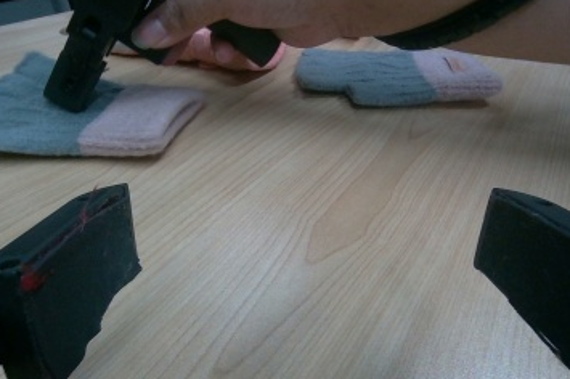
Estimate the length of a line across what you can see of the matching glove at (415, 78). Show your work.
Physical span ~ 16.0 cm
Edge pixels: (297, 77), (500, 79)
Span in pixels = sqrt((500 - 297)**2 + (79 - 77)**2) = 203 px
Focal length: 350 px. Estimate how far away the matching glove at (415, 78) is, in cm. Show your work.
Depth = focal length * physical span / span in pixels = 350 * 16.0 / 203 = 27.6 cm
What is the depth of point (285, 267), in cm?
15.3
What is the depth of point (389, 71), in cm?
29.0
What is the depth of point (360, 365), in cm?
12.2
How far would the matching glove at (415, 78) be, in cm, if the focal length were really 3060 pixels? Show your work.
Depth = focal length * physical span / span in pixels = 3060 * 16.0 / 203 = 241.2 cm
